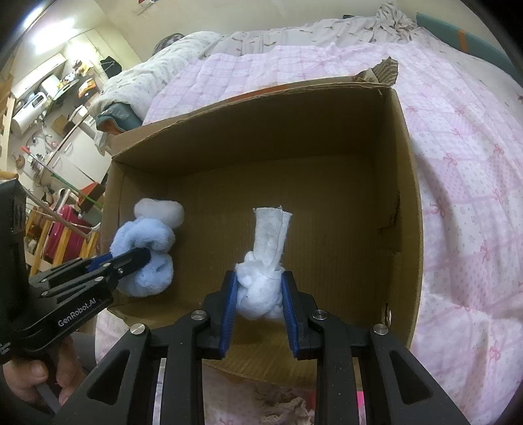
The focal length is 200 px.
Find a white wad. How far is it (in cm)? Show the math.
Location: (261, 281)
Endpoints: (256, 318), (266, 207)
Apparent span = sqrt((266 - 256)^2 + (318 - 207)^2) = 111 px
Real span ≈ 6.5 cm
Distance from the camera = focal length * real span / apparent span = 200 * 6.5 / 111 = 11.7 cm
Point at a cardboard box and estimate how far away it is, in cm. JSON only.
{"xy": [405, 183], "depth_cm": 8.7}
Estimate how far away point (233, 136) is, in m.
0.162
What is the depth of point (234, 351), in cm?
13.4
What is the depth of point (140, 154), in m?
0.180
